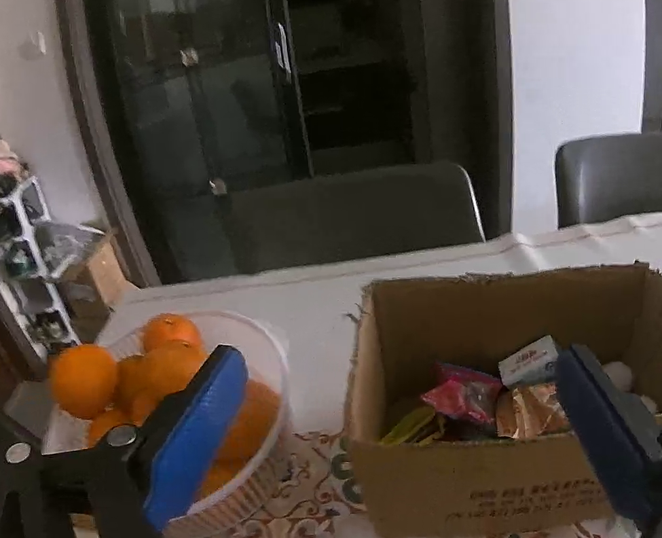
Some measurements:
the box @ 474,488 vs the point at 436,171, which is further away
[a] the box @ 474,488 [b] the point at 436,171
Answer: b
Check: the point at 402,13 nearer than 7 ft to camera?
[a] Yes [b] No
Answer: a
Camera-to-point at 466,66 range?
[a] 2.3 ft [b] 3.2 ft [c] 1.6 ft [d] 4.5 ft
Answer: d
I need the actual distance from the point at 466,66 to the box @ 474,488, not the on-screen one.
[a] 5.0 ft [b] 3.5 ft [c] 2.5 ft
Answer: a
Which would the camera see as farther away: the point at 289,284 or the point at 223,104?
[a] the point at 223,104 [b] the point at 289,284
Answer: a
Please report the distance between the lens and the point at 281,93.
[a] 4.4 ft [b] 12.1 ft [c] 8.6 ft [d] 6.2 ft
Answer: a
